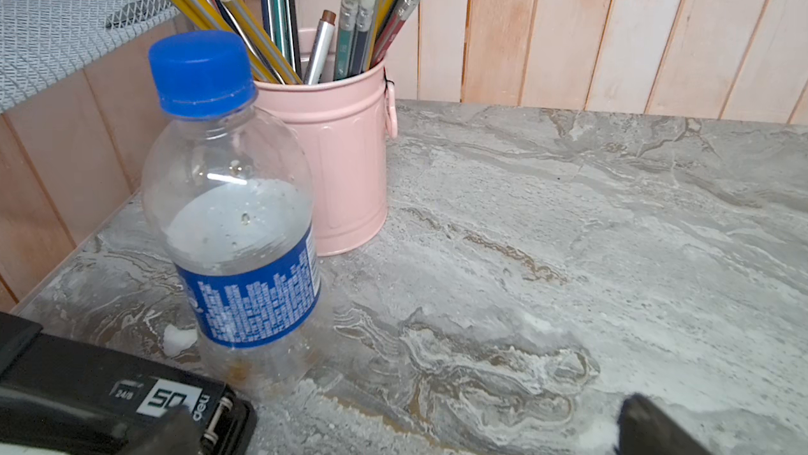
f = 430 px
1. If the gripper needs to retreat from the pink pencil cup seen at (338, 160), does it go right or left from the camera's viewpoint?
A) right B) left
A
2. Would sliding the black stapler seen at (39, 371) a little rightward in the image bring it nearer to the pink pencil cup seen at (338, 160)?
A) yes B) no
A
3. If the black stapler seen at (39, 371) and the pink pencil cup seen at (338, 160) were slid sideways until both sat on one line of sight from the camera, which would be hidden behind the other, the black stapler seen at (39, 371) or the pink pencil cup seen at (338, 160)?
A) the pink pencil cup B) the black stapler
A
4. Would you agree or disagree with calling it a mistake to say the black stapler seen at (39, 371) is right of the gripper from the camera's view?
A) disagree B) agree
B
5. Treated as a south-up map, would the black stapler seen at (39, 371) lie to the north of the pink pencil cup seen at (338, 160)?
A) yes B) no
A
